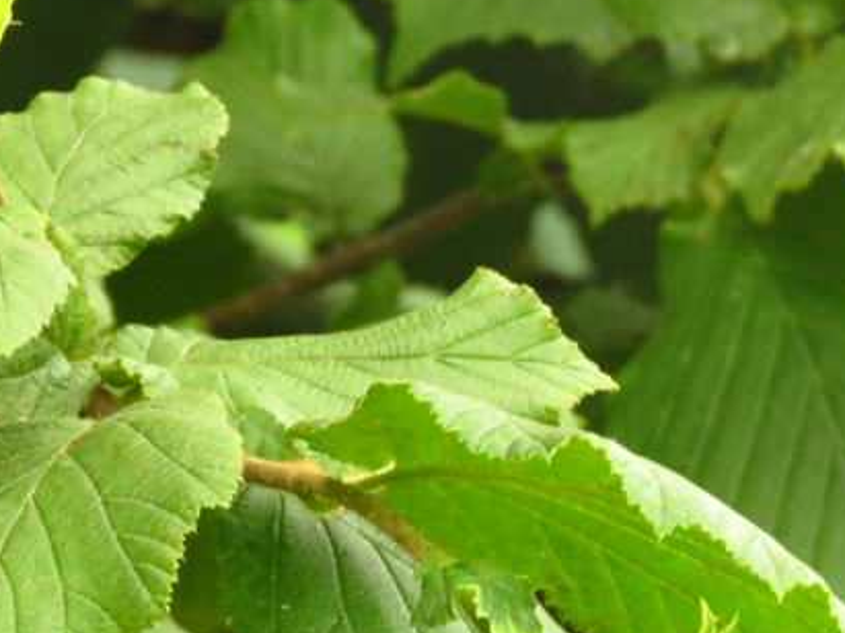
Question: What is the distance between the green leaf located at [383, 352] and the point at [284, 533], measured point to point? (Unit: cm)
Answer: 2.9

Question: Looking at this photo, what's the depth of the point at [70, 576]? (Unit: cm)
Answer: 29.5

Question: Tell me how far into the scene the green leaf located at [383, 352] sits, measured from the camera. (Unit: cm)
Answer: 33.2

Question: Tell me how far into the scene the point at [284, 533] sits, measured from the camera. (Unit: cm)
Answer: 32.6

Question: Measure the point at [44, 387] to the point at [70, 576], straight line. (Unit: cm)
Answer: 4.6

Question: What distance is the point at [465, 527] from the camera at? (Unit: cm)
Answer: 31.6

